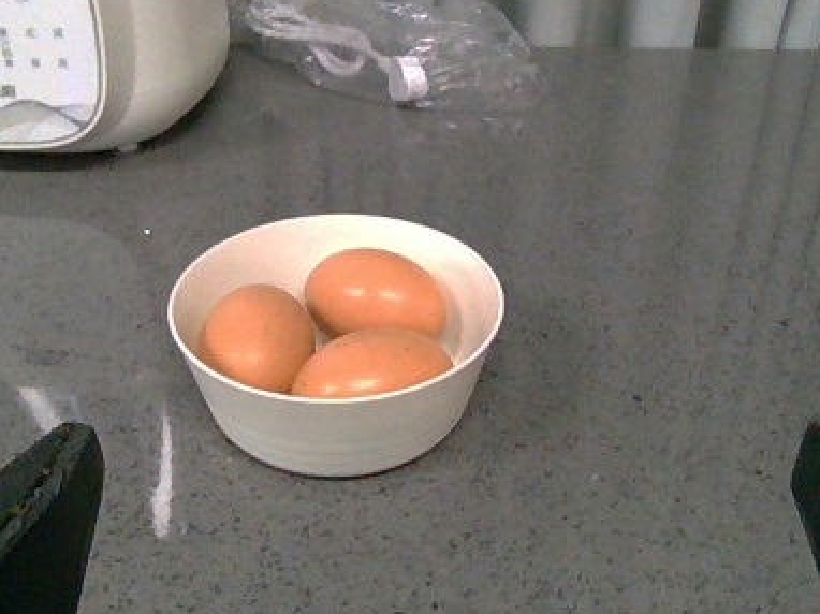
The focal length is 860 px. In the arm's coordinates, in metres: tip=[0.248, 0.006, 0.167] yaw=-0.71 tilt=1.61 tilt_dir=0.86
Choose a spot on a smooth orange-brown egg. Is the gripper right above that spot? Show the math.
Smooth orange-brown egg: at (357, 288)
Where the gripper would land: below the picture
Offset right in the picture ≈ -0.014 m
Offset up in the picture ≈ 0.205 m
Picture right, in the arm's axes = (cos(yaw), sin(yaw)) = (cos(-0.71), sin(-0.71)) = (0.758, -0.652)
Picture up, in the arm's axes = (-sin(yaw), cos(yaw)) = (0.652, 0.758)
Move = offset right × picture right + offset up × picture up = -0.014 × (0.758, -0.652) + 0.205 × (0.652, 0.758) = (0.123, 0.165) m
New position = tip + move = (0.248, 0.006) + (0.123, 0.165) = (0.371, 0.171) m
Length of the move = √(0.123² + 0.165²) = 0.206 m
Lined up (within 0.02 m)? 0.206 ≥ 0.02, so no
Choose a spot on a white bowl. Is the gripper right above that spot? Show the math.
White bowl: at (305, 436)
Where the gripper would land: below the picture
Offset right in the picture ≈ -0.029 m
Offset up in the picture ≈ 0.136 m
Picture right, in the arm's axes = (cos(yaw), sin(yaw)) = (cos(-0.71), sin(-0.71)) = (0.758, -0.652)
Picture up, in the arm's axes = (-sin(yaw), cos(yaw)) = (0.652, 0.758)
Move = offset right × picture right + offset up × picture up = -0.029 × (0.758, -0.652) + 0.136 × (0.652, 0.758) = (0.067, 0.122) m
New position = tip + move = (0.248, 0.006) + (0.067, 0.122) = (0.315, 0.128) m
Length of the move = √(0.067² + 0.122²) = 0.139 m
Lined up (within 0.02 m)? 0.139 ≥ 0.02, so no
